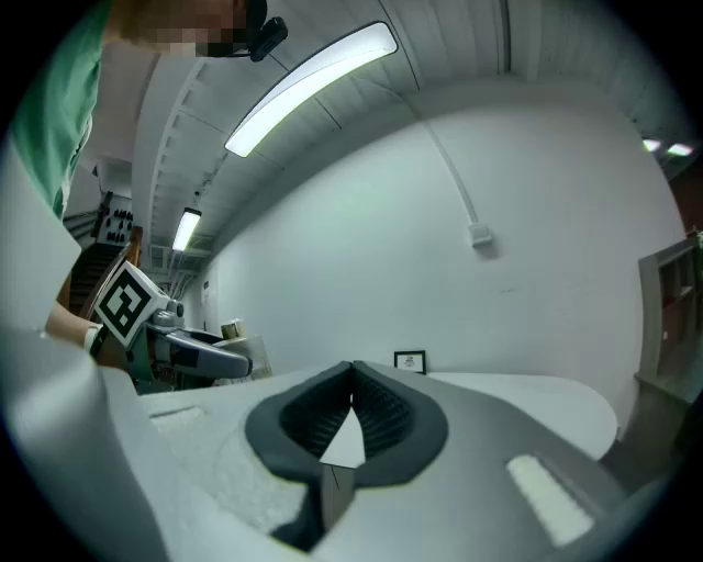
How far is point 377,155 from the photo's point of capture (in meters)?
0.931

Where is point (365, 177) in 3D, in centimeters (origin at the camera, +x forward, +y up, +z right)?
(95.8, 65.8, 7.8)

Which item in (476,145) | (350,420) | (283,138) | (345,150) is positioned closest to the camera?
(350,420)

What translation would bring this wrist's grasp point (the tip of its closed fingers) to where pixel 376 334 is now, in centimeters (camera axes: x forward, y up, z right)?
(72.7, -22.8, 12.8)

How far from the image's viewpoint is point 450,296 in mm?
680

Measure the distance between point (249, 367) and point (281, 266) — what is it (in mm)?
1205

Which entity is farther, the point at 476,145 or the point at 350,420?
the point at 476,145

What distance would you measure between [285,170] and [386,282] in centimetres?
151.9

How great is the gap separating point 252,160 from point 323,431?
1.995m

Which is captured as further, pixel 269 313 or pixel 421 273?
pixel 269 313

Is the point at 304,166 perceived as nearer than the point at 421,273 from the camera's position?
No

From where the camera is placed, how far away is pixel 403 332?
0.767 metres

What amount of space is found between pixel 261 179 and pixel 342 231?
1.344 metres

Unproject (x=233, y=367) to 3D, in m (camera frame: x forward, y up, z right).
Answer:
(0.138, -0.090, -0.123)

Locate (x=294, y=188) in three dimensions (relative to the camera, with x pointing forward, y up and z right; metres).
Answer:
(1.290, 0.800, -0.504)

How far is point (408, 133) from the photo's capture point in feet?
2.752

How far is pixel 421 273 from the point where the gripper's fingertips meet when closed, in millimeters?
733

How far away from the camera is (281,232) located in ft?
4.253

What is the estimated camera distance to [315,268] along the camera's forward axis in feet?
3.517

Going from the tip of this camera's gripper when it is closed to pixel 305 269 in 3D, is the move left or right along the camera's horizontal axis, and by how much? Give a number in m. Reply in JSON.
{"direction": "left", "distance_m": 0.317}

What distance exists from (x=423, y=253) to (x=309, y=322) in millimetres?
808

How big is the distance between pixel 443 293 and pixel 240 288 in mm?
1838

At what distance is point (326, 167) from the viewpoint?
44.82 inches

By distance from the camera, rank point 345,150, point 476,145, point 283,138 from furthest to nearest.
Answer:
point 283,138
point 345,150
point 476,145

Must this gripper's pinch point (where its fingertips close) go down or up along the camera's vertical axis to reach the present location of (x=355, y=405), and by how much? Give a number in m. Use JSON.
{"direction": "down", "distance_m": 0.033}

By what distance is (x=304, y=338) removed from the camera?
41.85 inches

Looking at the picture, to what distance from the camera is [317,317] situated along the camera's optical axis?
1.025 meters
